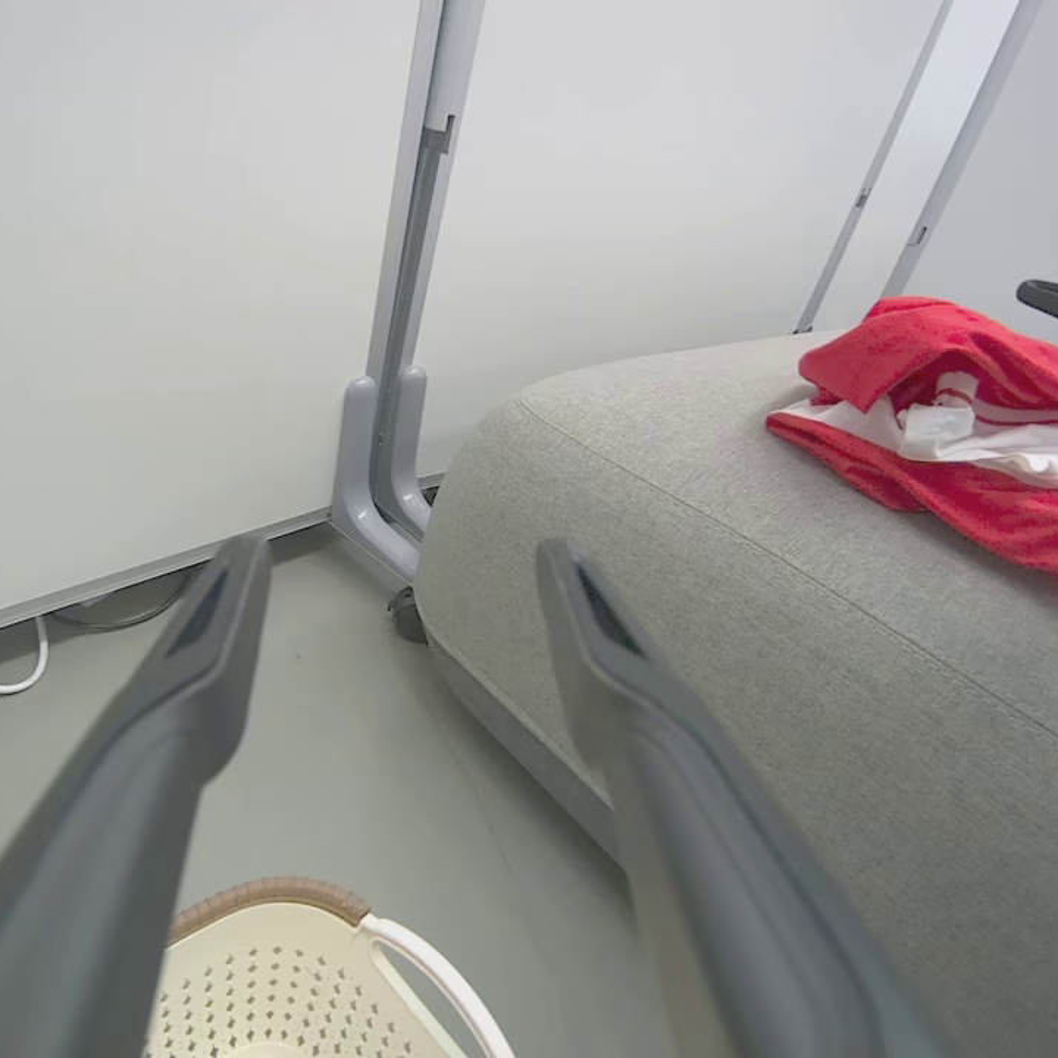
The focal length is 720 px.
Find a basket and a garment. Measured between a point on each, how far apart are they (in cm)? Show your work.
Basket: at (279, 979), depth ≈ 40.2 cm
Garment: at (985, 431), depth ≈ 38.8 cm
Difference across the image ≈ 50.0 cm
Depth difference = 40.2 − 38.8 = 1.4 cm
Total distance = √(difference across the image² + depth difference²) = √(50.0² + 1.4²) = 50.0 cm
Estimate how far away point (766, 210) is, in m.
1.15
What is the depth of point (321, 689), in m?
0.71
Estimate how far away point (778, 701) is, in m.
0.39
